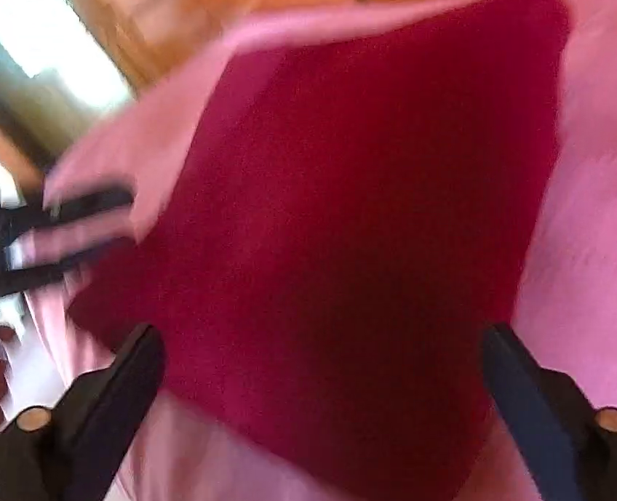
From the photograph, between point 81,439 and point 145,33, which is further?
point 145,33

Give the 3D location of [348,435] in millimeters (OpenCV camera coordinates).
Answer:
(18, 88, 199)

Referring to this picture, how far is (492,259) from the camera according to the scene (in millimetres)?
213

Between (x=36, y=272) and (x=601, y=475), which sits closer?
(x=601, y=475)

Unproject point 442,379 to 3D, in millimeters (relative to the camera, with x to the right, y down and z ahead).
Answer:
(61, 60, 194)

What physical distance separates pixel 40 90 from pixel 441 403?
12.678ft

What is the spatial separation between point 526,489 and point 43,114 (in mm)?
3934

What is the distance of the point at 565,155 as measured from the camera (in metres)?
0.232

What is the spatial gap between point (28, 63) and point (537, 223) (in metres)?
3.810

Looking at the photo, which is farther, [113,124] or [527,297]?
[113,124]

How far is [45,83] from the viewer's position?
3001 millimetres

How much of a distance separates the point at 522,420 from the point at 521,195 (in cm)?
16.8

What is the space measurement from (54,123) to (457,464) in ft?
12.776

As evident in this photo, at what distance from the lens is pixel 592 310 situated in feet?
0.572

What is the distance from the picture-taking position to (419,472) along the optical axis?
0.173 meters

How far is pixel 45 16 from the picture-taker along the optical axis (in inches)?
104.76

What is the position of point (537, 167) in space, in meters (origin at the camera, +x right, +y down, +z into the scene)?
(0.130, -0.045, 0.227)

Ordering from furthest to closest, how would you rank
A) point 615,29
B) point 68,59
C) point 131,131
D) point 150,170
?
point 68,59
point 131,131
point 150,170
point 615,29

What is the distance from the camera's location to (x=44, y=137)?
3207 millimetres

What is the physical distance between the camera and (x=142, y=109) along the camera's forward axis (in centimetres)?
73.9

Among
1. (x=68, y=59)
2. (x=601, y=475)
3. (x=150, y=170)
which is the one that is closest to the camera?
(x=601, y=475)

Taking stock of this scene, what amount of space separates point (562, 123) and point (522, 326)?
145 mm

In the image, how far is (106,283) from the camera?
11.25 inches
